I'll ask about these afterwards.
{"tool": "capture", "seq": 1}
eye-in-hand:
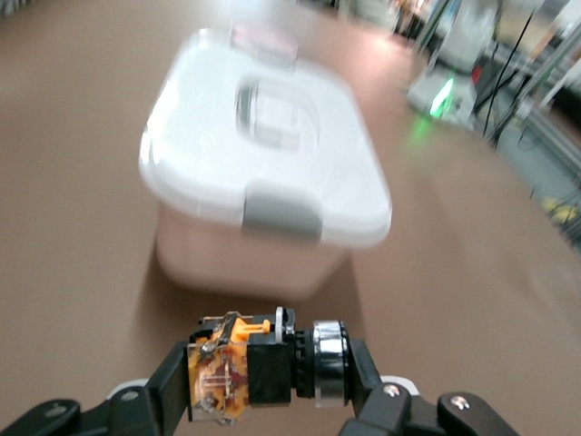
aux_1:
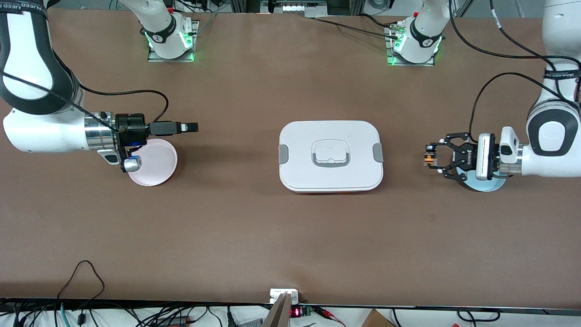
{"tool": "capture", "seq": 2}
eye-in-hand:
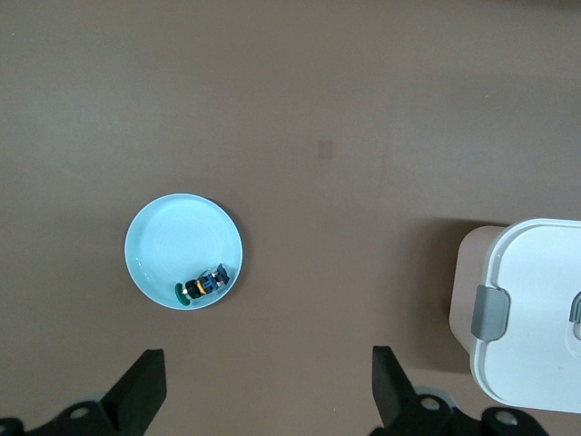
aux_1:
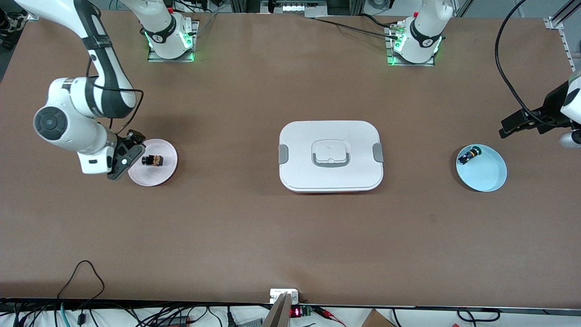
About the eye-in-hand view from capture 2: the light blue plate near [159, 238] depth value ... 56.4 cm
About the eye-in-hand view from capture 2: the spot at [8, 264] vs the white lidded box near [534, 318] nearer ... The white lidded box near [534, 318]
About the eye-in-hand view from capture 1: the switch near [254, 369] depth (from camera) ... 13.3 cm
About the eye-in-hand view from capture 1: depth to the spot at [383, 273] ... 50.3 cm
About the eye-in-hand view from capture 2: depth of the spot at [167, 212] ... 55.9 cm
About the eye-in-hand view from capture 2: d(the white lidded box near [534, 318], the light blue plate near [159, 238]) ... 53.2 cm
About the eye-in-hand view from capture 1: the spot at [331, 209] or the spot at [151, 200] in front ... The spot at [331, 209]
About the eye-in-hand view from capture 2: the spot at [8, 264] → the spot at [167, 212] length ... 28.1 cm
